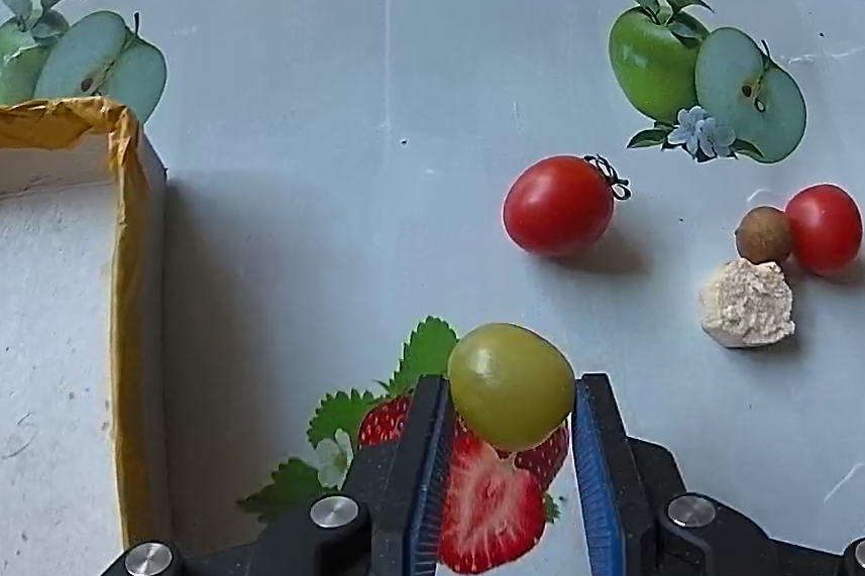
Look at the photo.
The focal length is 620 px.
### If the box drawn around the green grape at pixel <510, 374> is expanded until it covers the small brown round fruit at pixel <762, 233> too, which vertical edge of the box stays where it was, the right or left one?
left

### If someone named the wrong side of the pale crumbly chunk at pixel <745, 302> for the green grape at pixel <510, 374> from the camera's view, which side would the error say: right or left?
right

### Which vertical edge of the frame is not the closest one to the pale crumbly chunk, right or left?
left

### If the camera moved only as far as the pale crumbly chunk is away, would it still fall short of the green grape at pixel <510, 374>?
no

### Suppose a laser rangefinder on the camera measures both. Which reflection returns later, the pale crumbly chunk or the green grape at pixel <510, 374>?
the pale crumbly chunk

